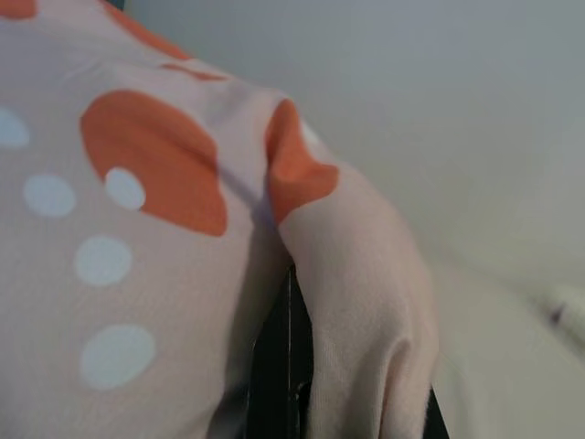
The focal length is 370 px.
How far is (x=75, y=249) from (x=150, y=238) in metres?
0.014

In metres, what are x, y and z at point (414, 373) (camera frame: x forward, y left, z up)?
(0.066, -0.022, -0.028)

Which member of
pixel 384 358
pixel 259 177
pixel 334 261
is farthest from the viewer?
pixel 259 177

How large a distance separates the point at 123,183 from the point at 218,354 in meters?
0.045

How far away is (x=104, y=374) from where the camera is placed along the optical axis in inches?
2.73

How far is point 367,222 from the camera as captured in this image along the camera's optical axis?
9.1 centimetres

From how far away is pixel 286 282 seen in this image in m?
0.089

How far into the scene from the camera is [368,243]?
81 millimetres

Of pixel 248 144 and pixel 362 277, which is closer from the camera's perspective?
pixel 362 277

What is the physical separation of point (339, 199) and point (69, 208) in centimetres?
6.0

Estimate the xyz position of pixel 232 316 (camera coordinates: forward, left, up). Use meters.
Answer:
(0.088, 0.014, -0.023)

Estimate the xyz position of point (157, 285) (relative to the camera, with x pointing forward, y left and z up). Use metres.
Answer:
(0.078, 0.028, -0.014)

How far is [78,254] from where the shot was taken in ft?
0.234

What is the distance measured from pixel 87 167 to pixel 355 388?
0.074 m

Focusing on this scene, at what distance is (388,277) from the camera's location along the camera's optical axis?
0.239 ft

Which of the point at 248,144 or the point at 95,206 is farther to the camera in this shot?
the point at 248,144

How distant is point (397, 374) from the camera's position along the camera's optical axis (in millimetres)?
62

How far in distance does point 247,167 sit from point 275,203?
0.060 feet

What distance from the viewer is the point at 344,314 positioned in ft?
0.242

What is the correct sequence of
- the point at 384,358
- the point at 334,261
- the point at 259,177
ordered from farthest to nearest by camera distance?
the point at 259,177, the point at 334,261, the point at 384,358

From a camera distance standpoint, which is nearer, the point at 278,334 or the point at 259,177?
the point at 278,334

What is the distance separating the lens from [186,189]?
0.309ft

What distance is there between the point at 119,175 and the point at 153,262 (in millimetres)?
25
